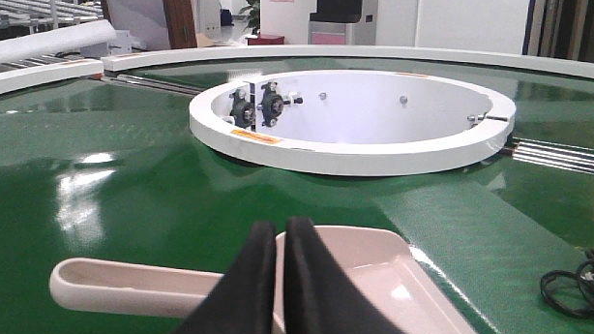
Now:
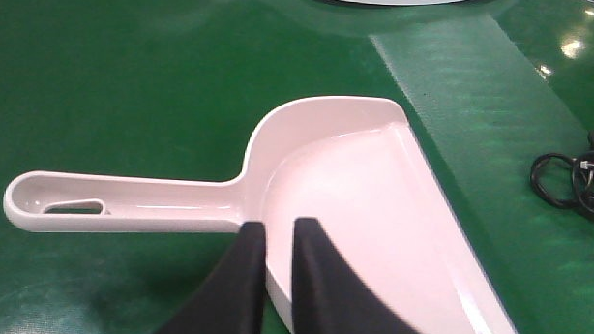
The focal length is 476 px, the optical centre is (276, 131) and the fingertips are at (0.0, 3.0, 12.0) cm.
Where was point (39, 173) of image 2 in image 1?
[81, 262]
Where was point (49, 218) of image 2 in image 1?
[88, 289]
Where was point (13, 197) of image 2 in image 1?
[59, 273]
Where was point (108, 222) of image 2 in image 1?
[139, 297]
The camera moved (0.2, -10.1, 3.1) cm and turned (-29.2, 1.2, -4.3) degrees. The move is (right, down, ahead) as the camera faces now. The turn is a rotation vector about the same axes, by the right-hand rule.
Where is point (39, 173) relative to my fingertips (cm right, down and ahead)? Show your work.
In image 1: (81, 262)
Lens distortion: small
With the camera's turn undone = (81, 262) rotated by (29.2, -1.2, 4.3) degrees = (69, -2)
Shift in y = -2 − 173 = -175 px
Pixels from centre = -2 − 131 = -133 px
Depth = (focal length × move down − pixels from centre × move ahead) / shift = (476 × (-10.1) − (-133) × 3.1) / (-175) = (-4807.6 − (-412.3)) / (-175) = -4395.3 / (-175) = 25.1 cm
Right of the camera ≈ -12.3 cm
Down from the camera ≈ 2.2 cm
Offset = (right, down, depth) − fingertips = (-12.3, 2.2, 25.1) − (0.0, 3.0, 12.0) = (-12.3, -0.8, 13.1) cm
Would the fingertips close on that exact spot? no
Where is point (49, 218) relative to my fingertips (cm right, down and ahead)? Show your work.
In image 1: (88, 289)
Lens distortion: small
With the camera's turn undone = (88, 289) rotated by (29.2, -1.2, 4.3) degrees = (79, 26)
Shift in y = 26 − 218 = -192 px
Pixels from centre = 26 − 131 = -105 px
Depth = (focal length × move down − pixels from centre × move ahead) / shift = (476 × (-10.1) − (-105) × 3.1) / (-192) = (-4807.6 − (-325.5)) / (-192) = -4482.1 / (-192) = 23.3 cm
Right of the camera ≈ -10.9 cm
Down from the camera ≈ 4.2 cm
Offset = (right, down, depth) − fingertips = (-10.9, 4.2, 23.3) − (0.0, 3.0, 12.0) = (-10.9, 1.2, 11.3) cm
Would the fingertips close on that exact spot? no
